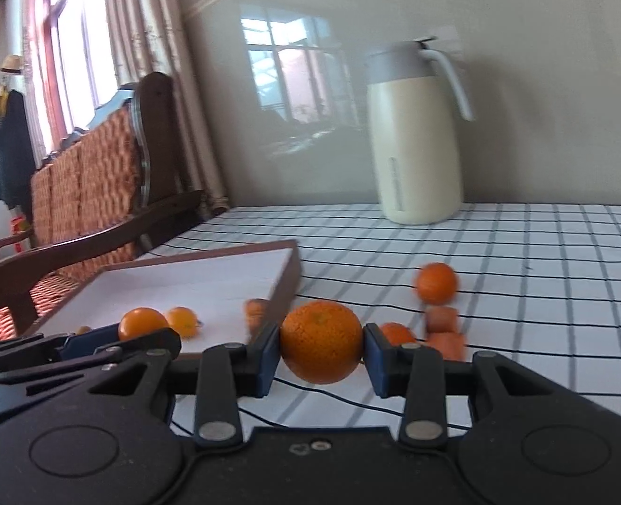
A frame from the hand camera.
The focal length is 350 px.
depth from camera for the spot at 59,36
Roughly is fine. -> 144 centimetres
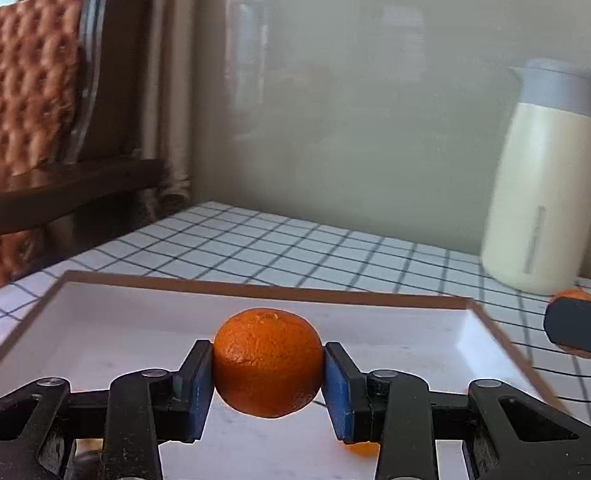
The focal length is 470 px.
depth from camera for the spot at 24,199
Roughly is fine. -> 47 centimetres
